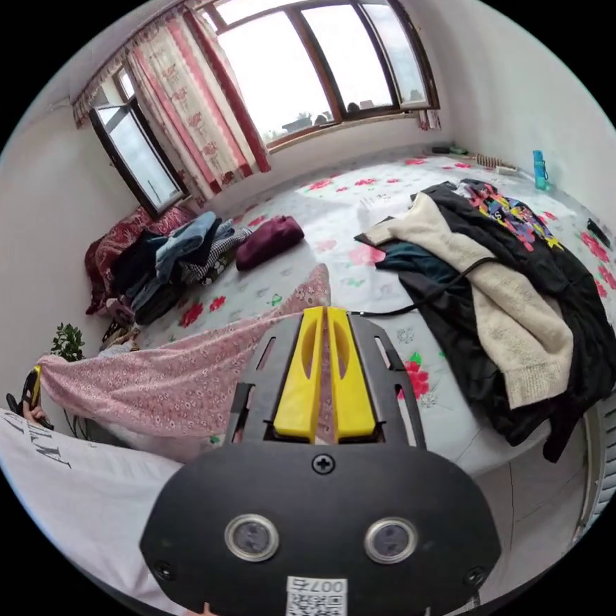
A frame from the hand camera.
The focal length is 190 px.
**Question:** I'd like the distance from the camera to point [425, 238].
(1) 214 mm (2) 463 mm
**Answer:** 2

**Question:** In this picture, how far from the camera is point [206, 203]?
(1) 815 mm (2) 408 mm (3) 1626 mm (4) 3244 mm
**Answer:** 3

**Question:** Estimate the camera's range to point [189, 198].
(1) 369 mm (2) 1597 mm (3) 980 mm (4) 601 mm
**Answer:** 2

